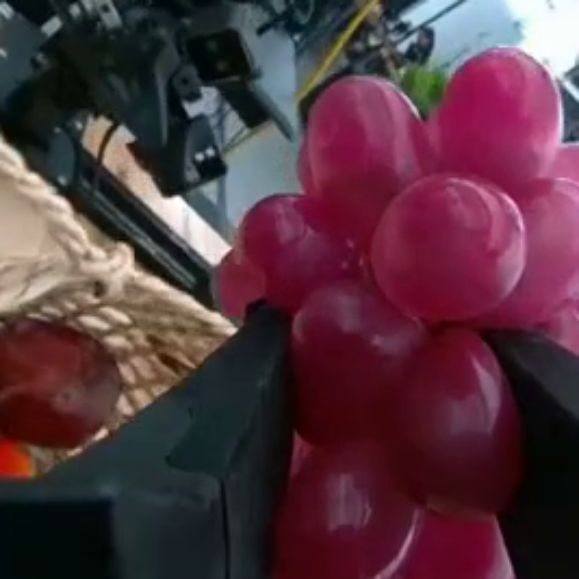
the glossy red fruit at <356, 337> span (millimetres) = 22
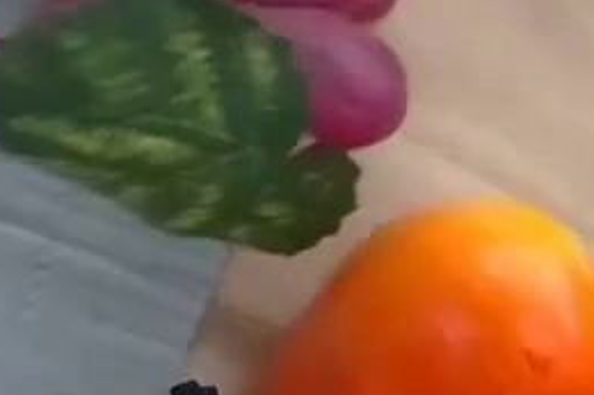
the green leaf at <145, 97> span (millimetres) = 51
